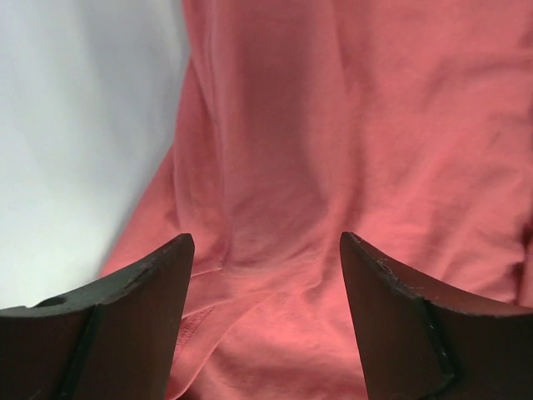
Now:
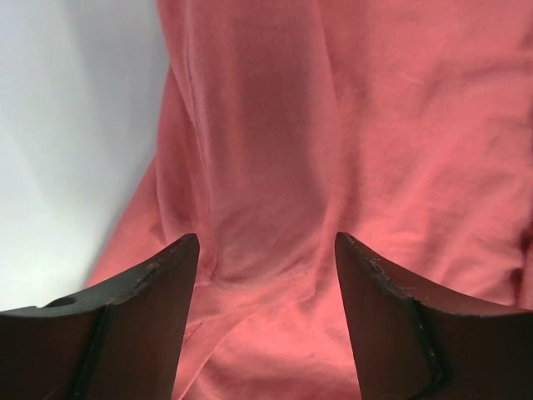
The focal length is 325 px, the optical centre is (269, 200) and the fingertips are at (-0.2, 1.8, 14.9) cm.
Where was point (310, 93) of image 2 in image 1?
[321, 86]
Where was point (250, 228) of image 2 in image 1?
[262, 212]
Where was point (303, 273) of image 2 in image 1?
[311, 260]
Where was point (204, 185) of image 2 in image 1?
[219, 171]
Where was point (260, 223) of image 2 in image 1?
[271, 209]
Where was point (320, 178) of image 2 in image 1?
[328, 168]
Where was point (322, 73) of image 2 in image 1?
[333, 67]
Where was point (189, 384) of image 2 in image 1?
[197, 371]
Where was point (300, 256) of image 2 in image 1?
[309, 242]
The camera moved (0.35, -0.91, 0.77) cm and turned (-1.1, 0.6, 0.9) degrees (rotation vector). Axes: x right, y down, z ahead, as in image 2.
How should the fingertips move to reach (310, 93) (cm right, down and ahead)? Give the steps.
Match in image 1: (321, 86)
Lens distortion: small
Corrected for the turn = (321, 86) rotated by (1.1, -0.6, -0.9) degrees = (316, 78)
Disparity in y = 78 - 93 = -15 px
Pixels from centre = 78 - 200 = -122 px
Depth = (focal length × move down - pixels from centre × move ahead) / disparity = (325 × (-0.91) - (-122) × 0.77) / (-15) = (-295.75 - (-93.94)) / (-15) = -201.81 / (-15) = 13.5 cm
Right of the camera = (x - centre x) × depth / focal length = (310 - 269) × 13.5 / 325 = 1.7 cm
Down from the camera = (y - centre y) × depth / focal length = (93 - 200) × 13.5 / 325 = -4.4 cm
Offset = (right, down, depth) - fingertips = (1.7, -4.4, 13.5) - (-0.2, 1.8, 14.9) = (1.9, -6.2, -1.4) cm
Is that point where the fingertips would close? no
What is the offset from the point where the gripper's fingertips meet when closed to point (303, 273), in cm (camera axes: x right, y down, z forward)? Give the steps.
Match in image 1: (311, 260)
Lens distortion: small
Corrected for the turn = (311, 260) rotated by (1.1, -0.6, -0.9) degrees = (308, 253)
Disparity in y = 253 - 273 = -20 px
Pixels from centre = 253 - 200 = 53 px
Depth = (focal length × move down - pixels from centre × move ahead) / disparity = (325 × (-0.91) - 53 × 0.77) / (-20) = (-295.75 - 40.81) / (-20) = -336.56 / (-20) = 16.8 cm
Right of the camera = (x - centre x) × depth / focal length = (303 - 269) × 16.8 / 325 = 1.8 cm
Down from the camera = (y - centre y) × depth / focal length = (273 - 200) × 16.8 / 325 = 3.8 cm
Offset = (right, down, depth) - fingertips = (1.8, 3.8, 16.8) - (-0.2, 1.8, 14.9) = (2.0, 2.0, 1.9) cm
Is that point where the fingertips would close? no
